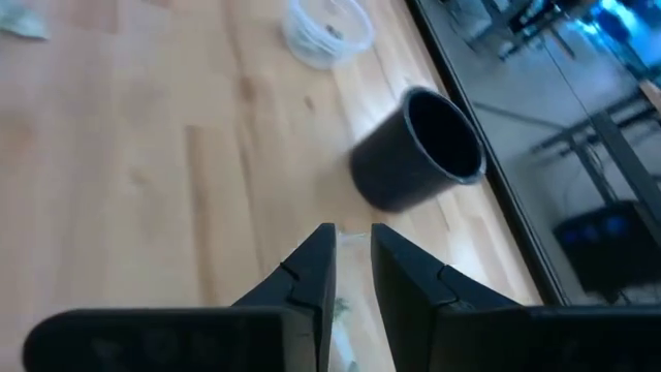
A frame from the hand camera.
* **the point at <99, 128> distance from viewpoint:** 23.0 cm.
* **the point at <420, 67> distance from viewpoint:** 52.8 cm.
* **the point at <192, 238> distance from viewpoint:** 23.1 cm.
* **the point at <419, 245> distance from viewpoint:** 34.7 cm.
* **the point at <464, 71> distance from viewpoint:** 266.8 cm.
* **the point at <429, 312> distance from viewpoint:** 6.2 cm.
